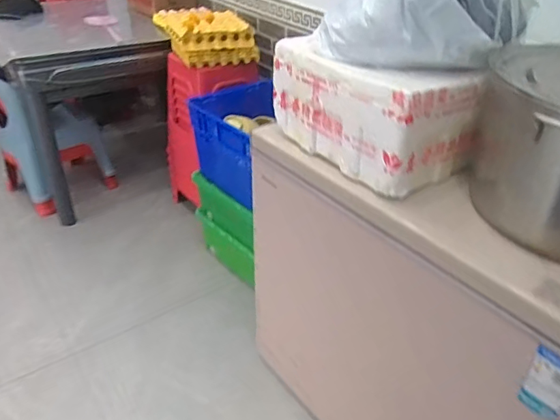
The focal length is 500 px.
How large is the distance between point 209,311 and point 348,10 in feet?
4.122

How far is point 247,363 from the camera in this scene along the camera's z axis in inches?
64.69

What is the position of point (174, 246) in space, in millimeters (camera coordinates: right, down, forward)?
(-454, 158, 2198)

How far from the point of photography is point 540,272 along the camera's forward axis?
2.670 feet

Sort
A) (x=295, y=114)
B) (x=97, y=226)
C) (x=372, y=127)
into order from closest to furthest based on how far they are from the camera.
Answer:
(x=372, y=127) < (x=295, y=114) < (x=97, y=226)

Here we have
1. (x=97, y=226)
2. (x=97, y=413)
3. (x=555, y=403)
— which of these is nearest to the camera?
(x=555, y=403)

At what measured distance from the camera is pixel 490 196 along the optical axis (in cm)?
102.4

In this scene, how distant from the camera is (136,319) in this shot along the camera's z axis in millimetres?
1831

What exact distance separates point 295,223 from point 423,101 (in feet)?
1.641

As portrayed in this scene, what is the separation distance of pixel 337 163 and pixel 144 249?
1.322 m

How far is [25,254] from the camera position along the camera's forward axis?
83.65 inches

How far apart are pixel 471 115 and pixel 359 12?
0.311m

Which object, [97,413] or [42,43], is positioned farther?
[42,43]

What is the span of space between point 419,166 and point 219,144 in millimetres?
986

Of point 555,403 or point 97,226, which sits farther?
point 97,226

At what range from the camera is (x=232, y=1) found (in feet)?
7.953

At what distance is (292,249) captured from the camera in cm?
132.7

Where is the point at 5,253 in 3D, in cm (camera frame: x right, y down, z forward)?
(-113.2, 18.2, 213.7)

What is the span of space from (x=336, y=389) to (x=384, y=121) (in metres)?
0.797

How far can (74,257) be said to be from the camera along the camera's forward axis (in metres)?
2.115

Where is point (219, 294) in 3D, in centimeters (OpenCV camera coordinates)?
(-24.4, 34.1, 204.0)

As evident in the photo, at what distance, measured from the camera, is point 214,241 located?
2109 millimetres

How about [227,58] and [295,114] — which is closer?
[295,114]
